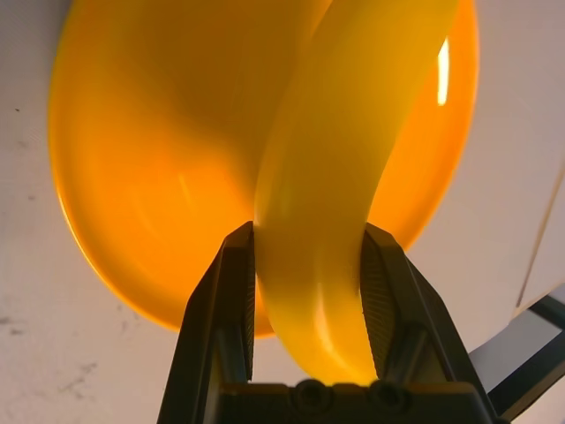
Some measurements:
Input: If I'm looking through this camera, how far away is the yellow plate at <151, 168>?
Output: 0.142 meters
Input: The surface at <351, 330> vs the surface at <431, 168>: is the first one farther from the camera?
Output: No
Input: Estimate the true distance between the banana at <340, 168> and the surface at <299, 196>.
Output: 0.014 meters
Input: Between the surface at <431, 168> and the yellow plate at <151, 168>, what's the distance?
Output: 0.158 meters
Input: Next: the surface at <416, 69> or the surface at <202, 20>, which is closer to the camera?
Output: The surface at <416, 69>
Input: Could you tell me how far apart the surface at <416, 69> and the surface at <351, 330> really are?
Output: 0.083 meters
